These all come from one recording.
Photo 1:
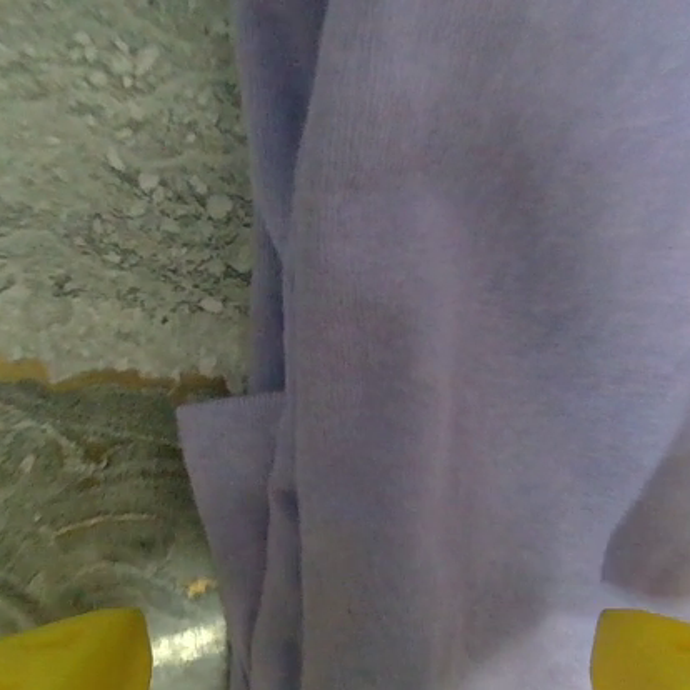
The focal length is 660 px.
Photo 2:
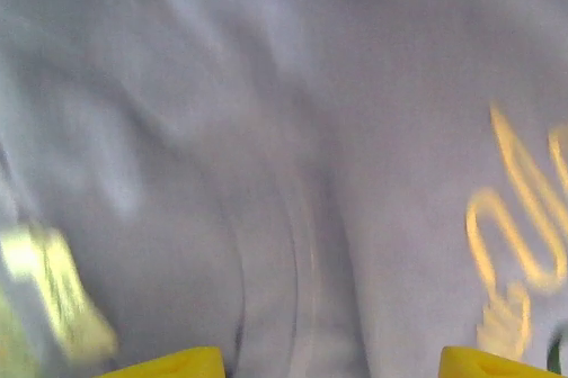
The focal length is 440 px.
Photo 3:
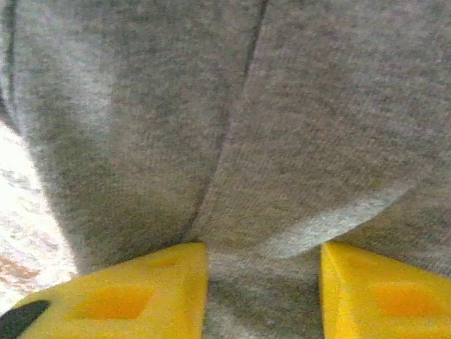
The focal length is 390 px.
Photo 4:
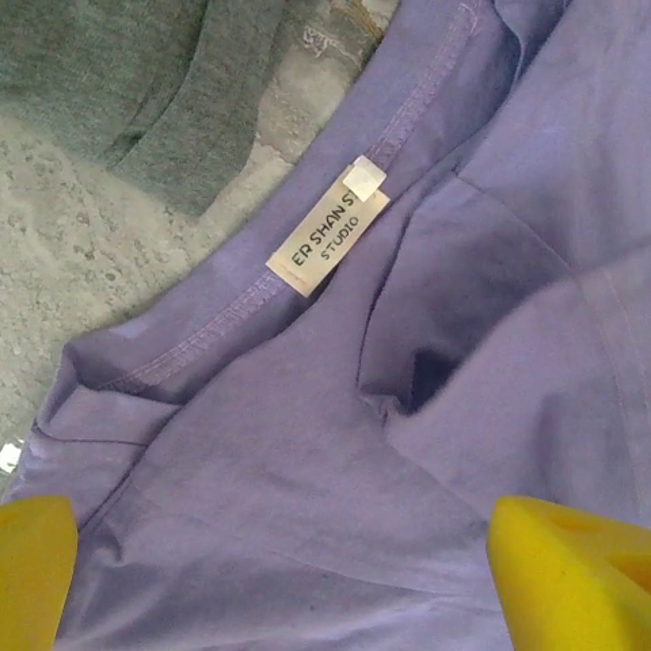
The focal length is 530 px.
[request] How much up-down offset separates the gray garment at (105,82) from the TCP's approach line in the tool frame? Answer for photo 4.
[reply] Around 2.8 inches up, I think.
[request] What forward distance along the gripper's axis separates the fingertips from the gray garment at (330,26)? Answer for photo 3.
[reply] I'd say 0.6 inches.
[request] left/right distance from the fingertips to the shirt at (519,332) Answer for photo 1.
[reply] Just about 0.8 inches to the right.
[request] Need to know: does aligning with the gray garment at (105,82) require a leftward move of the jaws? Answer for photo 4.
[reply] yes
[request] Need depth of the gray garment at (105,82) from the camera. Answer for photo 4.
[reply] Maybe 4.3 inches.
